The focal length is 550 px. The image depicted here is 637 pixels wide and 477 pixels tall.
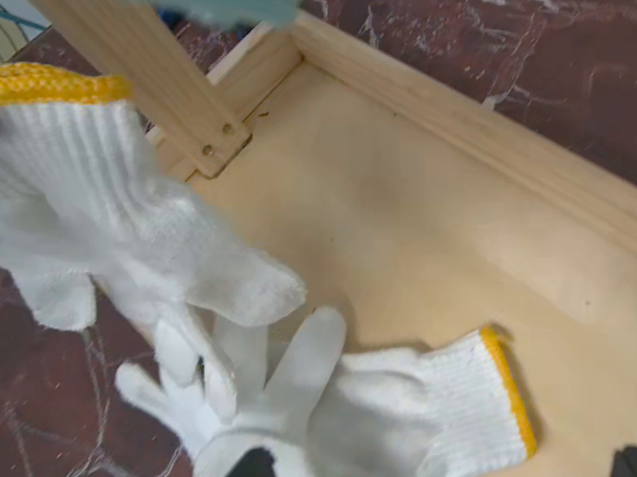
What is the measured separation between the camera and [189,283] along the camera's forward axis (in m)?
0.221

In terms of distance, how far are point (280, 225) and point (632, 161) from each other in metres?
0.263

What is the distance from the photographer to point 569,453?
30.0cm

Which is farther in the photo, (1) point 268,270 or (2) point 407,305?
(2) point 407,305

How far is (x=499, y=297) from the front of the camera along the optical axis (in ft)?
1.138

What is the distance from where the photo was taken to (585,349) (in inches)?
12.42

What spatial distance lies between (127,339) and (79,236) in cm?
24.3

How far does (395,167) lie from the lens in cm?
41.2

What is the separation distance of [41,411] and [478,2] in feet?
1.458

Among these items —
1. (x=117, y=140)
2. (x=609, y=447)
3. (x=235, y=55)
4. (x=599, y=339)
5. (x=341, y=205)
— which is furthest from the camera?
(x=235, y=55)

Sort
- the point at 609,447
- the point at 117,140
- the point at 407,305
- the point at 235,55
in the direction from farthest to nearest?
1. the point at 235,55
2. the point at 407,305
3. the point at 609,447
4. the point at 117,140

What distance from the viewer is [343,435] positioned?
33.4 centimetres

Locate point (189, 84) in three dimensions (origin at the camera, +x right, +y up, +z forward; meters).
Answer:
(-0.087, 0.104, 0.410)

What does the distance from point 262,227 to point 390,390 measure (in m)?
0.159

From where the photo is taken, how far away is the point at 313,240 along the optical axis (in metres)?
0.415

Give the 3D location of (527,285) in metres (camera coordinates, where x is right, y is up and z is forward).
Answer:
(0.136, -0.029, 0.342)

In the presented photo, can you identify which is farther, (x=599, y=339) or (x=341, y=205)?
(x=341, y=205)

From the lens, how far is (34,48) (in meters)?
0.635

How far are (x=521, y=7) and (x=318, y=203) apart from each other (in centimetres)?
23.8

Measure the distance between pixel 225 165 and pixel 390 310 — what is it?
0.188 metres

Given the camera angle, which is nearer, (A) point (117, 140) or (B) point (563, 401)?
(A) point (117, 140)

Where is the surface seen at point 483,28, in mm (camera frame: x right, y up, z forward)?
(143, 171, 444)

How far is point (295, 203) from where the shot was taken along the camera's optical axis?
1.421 ft
